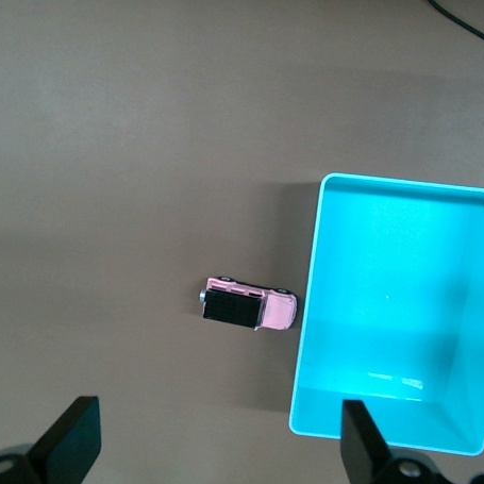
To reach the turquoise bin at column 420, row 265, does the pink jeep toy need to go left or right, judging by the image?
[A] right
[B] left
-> A
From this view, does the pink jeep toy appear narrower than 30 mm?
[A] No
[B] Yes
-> A
